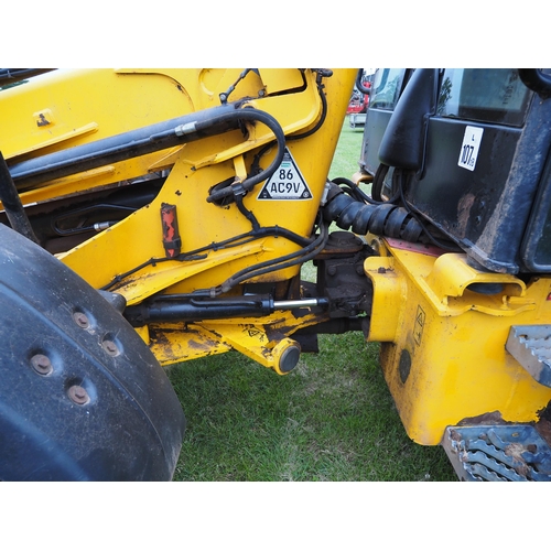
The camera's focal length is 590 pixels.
From where this photo was taken, how far away is the coiled black hose at (370, 216), in meters? Return JSON.

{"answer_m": 1.82}

Check whether the distance from the camera to point (317, 389) exceeds 1 m. Return JSON.

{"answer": true}

Need depth of point (540, 78) from the camera. (Unit: meters) Return JSON.

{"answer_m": 1.27}

Would point (213, 230) be farther from the viewpoint than point (18, 368)? Return JSON.

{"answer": true}

